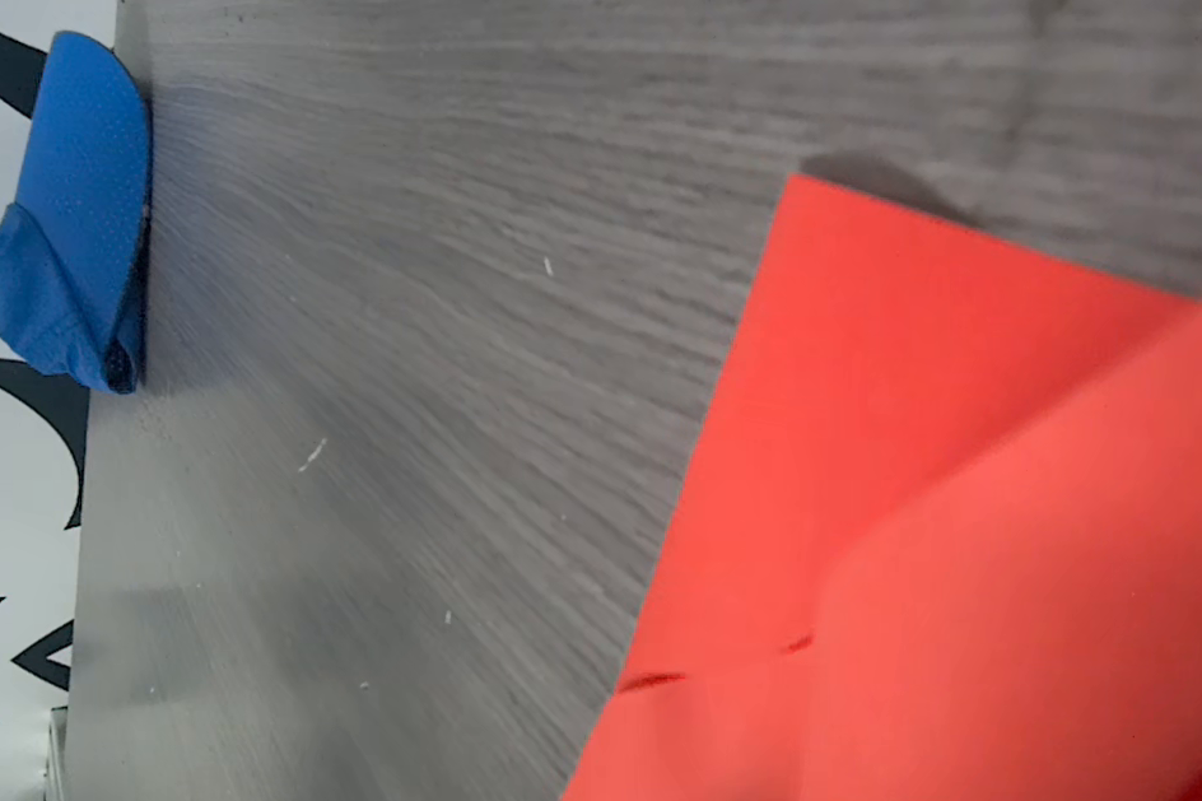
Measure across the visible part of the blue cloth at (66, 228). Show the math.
Physical span ≈ 15.1 cm
Edge pixels: (62, 373), (73, 33)
Span in pixels = √((73 - 62)² + (373 - 33)²) = 340 px
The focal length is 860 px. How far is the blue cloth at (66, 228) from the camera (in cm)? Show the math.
Depth = focal length · physical span / span in pixels = 860 · 15.1 / 340 = 38.2 cm
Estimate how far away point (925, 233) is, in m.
0.079
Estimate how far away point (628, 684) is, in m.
0.105
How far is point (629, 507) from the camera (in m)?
0.115
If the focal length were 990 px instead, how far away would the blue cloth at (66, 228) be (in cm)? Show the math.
Depth = focal length · physical span / span in pixels = 990 · 15.1 / 340 = 44.0 cm
